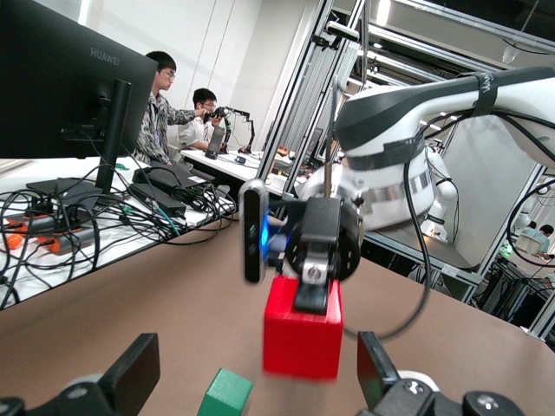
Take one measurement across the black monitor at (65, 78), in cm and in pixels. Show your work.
Real span: about 32.2 cm
Edges: (39, 157), (83, 27)
Span in pixels = sqrt((83 - 39)^2 + (157 - 27)^2) = 137 px
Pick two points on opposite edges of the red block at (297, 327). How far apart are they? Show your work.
Real span: about 6.9 cm
Edges: (264, 324), (342, 331)
Span in pixels = sqrt((342 - 264)^2 + (331 - 324)^2) = 78 px
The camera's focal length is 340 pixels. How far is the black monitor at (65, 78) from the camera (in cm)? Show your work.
Depth = focal length * real span / span in pixels = 340 * 32.2 / 137 = 79.9 cm
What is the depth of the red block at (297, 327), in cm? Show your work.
Depth = focal length * real span / span in pixels = 340 * 6.9 / 78 = 30.1 cm
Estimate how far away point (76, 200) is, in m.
0.781
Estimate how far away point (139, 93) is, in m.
1.070
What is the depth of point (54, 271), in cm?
59.3
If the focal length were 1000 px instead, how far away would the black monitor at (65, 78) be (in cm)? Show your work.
Depth = focal length * real span / span in pixels = 1000 * 32.2 / 137 = 235.0 cm
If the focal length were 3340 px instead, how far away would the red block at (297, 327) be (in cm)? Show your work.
Depth = focal length * real span / span in pixels = 3340 * 6.9 / 78 = 295.5 cm
